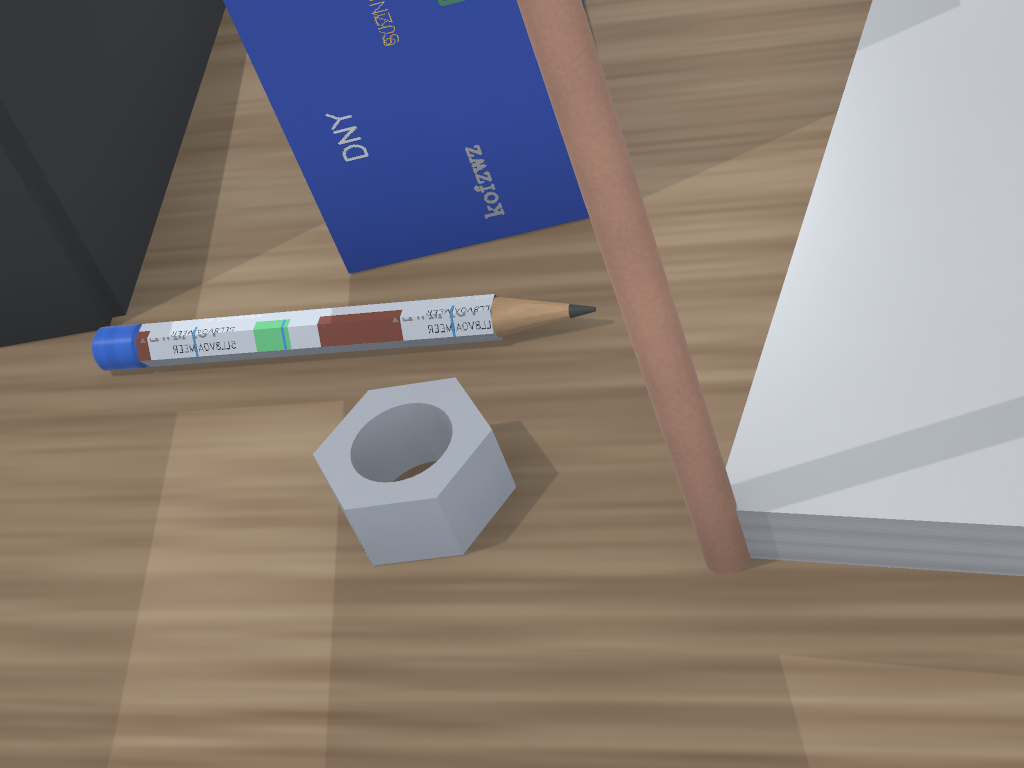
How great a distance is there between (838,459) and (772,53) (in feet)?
0.49

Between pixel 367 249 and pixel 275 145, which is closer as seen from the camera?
pixel 367 249

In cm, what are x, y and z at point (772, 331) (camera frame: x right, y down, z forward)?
(5.0, -1.0, 36.1)

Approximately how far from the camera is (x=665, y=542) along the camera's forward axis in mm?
349

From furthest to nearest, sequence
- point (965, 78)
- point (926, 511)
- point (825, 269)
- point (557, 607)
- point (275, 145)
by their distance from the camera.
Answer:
1. point (275, 145)
2. point (965, 78)
3. point (825, 269)
4. point (557, 607)
5. point (926, 511)

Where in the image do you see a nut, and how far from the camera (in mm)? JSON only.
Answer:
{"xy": [403, 444], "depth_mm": 378}

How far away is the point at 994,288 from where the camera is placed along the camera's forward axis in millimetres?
352

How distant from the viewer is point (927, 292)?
357 millimetres

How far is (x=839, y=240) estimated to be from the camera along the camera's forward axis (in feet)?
1.23

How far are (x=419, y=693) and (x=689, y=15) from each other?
208mm

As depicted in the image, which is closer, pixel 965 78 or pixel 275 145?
pixel 965 78

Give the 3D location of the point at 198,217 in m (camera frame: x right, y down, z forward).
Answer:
(-0.079, -0.042, 0.470)

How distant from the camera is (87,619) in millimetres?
378

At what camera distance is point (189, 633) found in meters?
0.37

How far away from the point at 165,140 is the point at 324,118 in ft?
0.32

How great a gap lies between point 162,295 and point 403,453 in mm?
101

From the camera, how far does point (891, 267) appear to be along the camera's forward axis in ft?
1.20

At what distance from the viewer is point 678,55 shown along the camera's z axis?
1.509 ft
